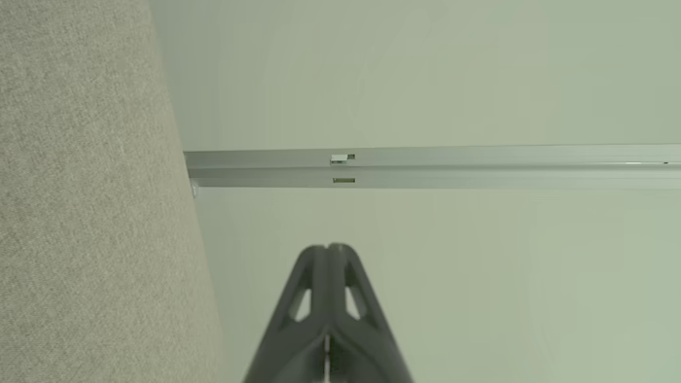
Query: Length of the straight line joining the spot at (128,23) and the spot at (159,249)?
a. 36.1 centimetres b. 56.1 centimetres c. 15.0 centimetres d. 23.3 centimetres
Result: c
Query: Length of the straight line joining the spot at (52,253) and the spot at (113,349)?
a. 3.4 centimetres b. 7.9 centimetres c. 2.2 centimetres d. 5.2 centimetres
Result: b
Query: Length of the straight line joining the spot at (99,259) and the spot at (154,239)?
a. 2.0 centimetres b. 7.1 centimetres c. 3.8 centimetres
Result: b
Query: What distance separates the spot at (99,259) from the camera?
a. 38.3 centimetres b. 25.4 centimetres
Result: b
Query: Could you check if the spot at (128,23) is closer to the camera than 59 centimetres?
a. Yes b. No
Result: a
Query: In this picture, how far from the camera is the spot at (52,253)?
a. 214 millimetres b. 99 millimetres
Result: a
